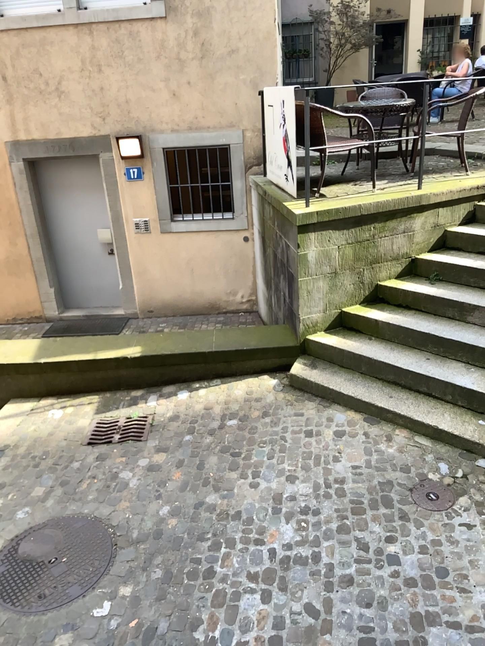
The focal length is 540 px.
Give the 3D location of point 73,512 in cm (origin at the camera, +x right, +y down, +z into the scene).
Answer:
(-109, 128, 351)

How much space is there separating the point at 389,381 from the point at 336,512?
1.41 m

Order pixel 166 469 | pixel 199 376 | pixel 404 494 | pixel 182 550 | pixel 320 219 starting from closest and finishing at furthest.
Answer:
pixel 182 550 → pixel 404 494 → pixel 166 469 → pixel 320 219 → pixel 199 376

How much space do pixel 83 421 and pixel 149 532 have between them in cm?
151

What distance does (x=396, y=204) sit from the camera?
15.4 feet

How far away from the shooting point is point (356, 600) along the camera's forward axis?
272 centimetres

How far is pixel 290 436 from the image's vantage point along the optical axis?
4.06m

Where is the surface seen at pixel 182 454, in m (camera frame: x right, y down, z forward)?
(-0.44, 1.03, 4.01)

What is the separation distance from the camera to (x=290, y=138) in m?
4.81

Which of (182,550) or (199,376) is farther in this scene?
(199,376)

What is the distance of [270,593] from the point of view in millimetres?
2812

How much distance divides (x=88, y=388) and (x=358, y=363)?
243 centimetres

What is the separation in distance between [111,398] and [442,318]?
9.69ft

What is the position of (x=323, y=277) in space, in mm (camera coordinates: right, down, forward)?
(713, -334, 4699)

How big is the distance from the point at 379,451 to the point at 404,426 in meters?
0.34

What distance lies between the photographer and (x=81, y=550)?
3.20m

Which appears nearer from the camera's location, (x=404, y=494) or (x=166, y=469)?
(x=404, y=494)

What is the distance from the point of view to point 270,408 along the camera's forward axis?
443cm

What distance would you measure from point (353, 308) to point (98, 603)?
122 inches

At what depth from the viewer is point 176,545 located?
10.4 feet

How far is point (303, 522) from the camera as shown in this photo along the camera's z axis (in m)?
3.24

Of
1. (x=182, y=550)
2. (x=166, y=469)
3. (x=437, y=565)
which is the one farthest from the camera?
(x=166, y=469)

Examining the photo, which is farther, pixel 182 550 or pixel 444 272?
pixel 444 272
